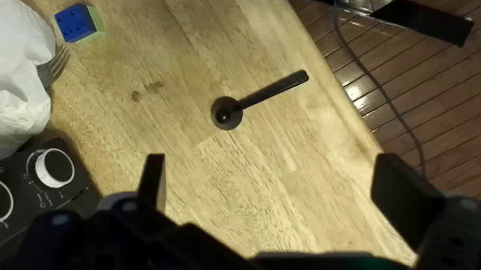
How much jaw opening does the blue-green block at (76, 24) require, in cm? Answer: About 4.8 cm.
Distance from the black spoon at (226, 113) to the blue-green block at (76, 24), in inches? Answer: About 7.4 in.
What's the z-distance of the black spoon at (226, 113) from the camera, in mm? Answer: About 418 mm.
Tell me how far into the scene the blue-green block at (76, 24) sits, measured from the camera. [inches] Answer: About 16.4 in.
